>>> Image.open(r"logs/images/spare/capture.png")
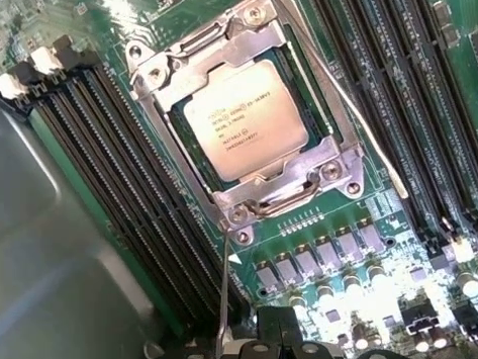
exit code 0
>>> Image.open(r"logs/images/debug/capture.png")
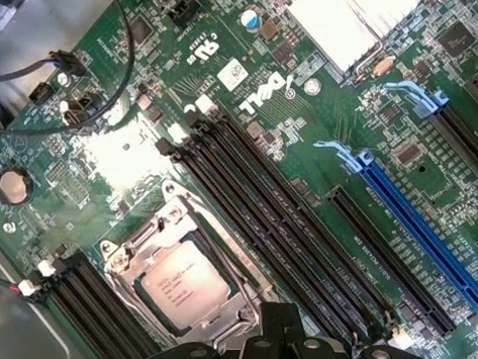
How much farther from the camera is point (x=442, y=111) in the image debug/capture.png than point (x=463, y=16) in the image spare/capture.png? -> 27 mm
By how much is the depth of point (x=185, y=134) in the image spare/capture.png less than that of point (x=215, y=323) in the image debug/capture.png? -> 39 mm
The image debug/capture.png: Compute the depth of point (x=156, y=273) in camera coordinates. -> roughly 222 mm
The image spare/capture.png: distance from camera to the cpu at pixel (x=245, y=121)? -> roughly 166 mm
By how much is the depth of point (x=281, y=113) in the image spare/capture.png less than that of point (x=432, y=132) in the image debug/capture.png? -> 25 mm
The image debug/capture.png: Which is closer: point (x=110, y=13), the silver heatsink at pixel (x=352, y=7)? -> the silver heatsink at pixel (x=352, y=7)
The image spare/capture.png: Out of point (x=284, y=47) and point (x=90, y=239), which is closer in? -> point (x=284, y=47)
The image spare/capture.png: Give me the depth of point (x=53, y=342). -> roughly 149 mm
